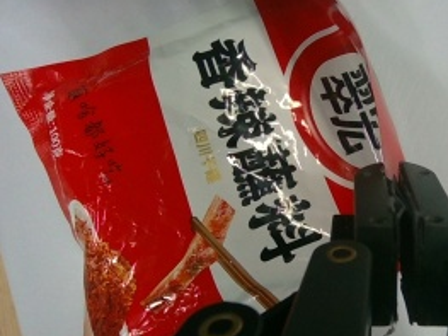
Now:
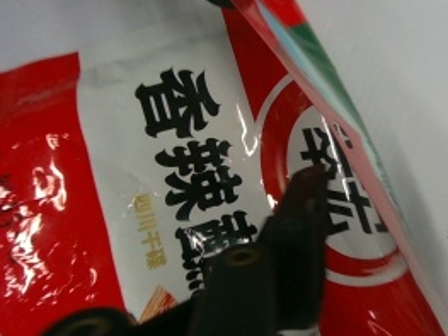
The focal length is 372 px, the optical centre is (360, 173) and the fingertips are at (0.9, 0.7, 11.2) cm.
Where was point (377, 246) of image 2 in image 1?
[385, 159]
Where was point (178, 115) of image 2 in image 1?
[224, 71]
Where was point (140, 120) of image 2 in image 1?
[197, 76]
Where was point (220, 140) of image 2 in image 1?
[258, 89]
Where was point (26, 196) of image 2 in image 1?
[114, 137]
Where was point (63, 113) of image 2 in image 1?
[140, 77]
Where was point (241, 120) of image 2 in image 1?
[272, 73]
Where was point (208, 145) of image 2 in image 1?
[249, 93]
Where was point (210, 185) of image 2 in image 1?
[251, 121]
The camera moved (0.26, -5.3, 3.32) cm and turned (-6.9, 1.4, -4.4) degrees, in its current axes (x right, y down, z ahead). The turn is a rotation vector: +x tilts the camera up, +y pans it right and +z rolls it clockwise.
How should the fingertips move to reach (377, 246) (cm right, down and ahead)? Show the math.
In image 1: (385, 159)
Lens distortion: small
Without the rotation = (385, 159) rotated by (6.9, -1.4, 4.4) degrees = (379, 115)
Parallax in y = 115 - 246 = -131 px
Pixels from centre = 115 - 173 = -58 px
Depth = (focal length × move down - pixels from centre × move ahead) / parallax = (372 × (-5.3) - (-58) × 3.32) / (-131) = (-1971.6 - (-192.56)) / (-131) = -1779.04 / (-131) = 13.6 cm
Right of the camera = (x - centre x) × depth / focal length = (377 - 360) × 13.6 / 372 = 0.6 cm
Down from the camera = (y - centre y) × depth / focal length = (246 - 173) × 13.6 / 372 = 2.7 cm
From the fingertips = (right, down, depth) - fingertips = (0.6, 2.7, 13.6) - (0.9, 0.7, 11.2) = (-0.3, 2.0, 2.4) cm
Between the fingers? no
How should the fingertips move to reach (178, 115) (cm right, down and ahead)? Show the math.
In image 1: (224, 71)
Lens distortion: small
Without the rotation = (224, 71) rotated by (6.9, -1.4, 4.4) degrees = (218, 8)
Parallax in y = 8 - 115 = -107 px
Pixels from centre = 8 - 173 = -165 px
Depth = (focal length × move down - pixels from centre × move ahead) / parallax = (372 × (-5.3) - (-165) × 3.32) / (-107) = (-1971.6 - (-547.8)) / (-107) = -1423.8 / (-107) = 13.3 cm
Right of the camera = (x - centre x) × depth / focal length = (178 - 360) × 13.3 / 372 = -6.5 cm
Down from the camera = (y - centre y) × depth / focal length = (115 - 173) × 13.3 / 372 = -2.1 cm
From the fingertips = (right, down, depth) - fingertips = (-6.5, -2.1, 13.3) - (0.9, 0.7, 11.2) = (-7.4, -2.8, 2.1) cm
Between the fingers? no
